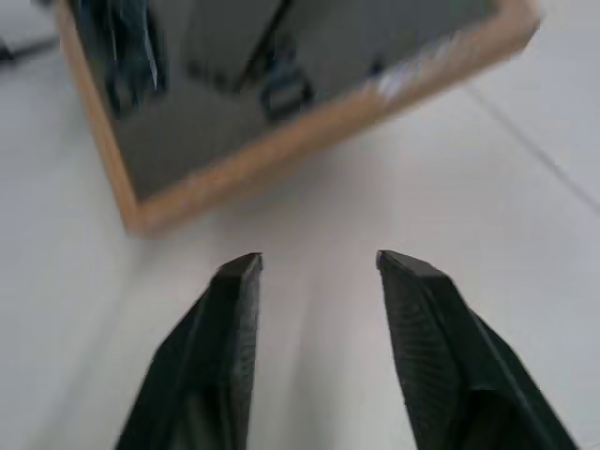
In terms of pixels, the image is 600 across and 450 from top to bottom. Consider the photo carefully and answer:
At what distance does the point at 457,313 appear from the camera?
0.066 meters

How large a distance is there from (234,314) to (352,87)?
0.259ft

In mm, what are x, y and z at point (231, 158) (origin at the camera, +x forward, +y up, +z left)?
(121, 22, 21)

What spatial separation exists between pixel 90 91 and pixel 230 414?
0.432ft

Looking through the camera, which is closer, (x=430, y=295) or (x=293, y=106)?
(x=430, y=295)

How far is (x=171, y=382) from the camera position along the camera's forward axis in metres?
0.060

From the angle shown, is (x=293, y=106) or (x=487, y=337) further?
(x=293, y=106)

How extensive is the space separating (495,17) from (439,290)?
0.087 m

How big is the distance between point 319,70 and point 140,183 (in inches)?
2.88

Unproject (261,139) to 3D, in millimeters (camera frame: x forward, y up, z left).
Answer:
(119, 27, 11)

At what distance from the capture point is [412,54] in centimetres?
11.0

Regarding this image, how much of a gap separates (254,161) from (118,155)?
0.182 ft

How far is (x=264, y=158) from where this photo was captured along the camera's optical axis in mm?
118

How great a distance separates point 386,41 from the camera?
0.112 m

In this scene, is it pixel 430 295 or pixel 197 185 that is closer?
pixel 430 295

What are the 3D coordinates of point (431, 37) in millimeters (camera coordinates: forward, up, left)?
(109, 56, -41)

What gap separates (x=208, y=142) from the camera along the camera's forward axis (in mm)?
124

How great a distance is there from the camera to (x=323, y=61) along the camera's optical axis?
11.5cm

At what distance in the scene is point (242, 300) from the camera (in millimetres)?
73

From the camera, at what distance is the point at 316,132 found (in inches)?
4.51

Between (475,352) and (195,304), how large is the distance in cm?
5.3
